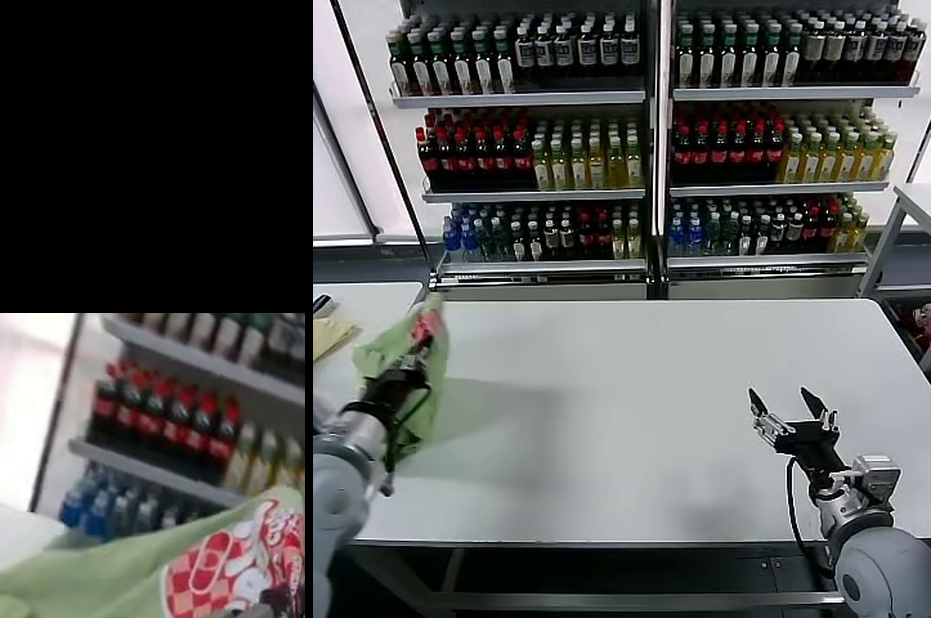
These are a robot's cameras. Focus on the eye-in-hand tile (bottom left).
the spot at [52, 331] camera distance	197 cm.
the spot at [212, 329] camera distance	128 cm.
the spot at [167, 491] camera distance	159 cm.
the spot at [189, 439] camera distance	133 cm.
the spot at [222, 400] camera distance	154 cm.
the spot at [203, 513] camera distance	157 cm.
depth to the spot at [283, 453]	133 cm.
